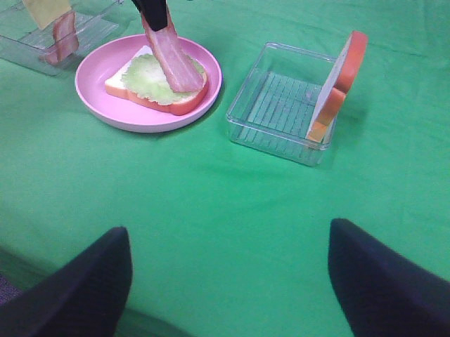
Operator: I need to know whether the plate located at (122,114) is less than 76 cm from the hand's fingertips.
[A] No [B] Yes
Robot: B
Operator: The slice located at (149,81) sideways from the fingers: how far?
[A] 9.8 cm left [B] 9.8 cm right
Robot: A
Operator: Tell me how much farther the gripper must advance to line up with the slice located at (149,81).
[A] 6.3 cm [B] 40.2 cm [C] 11.7 cm [D] 21.7 cm
Robot: B
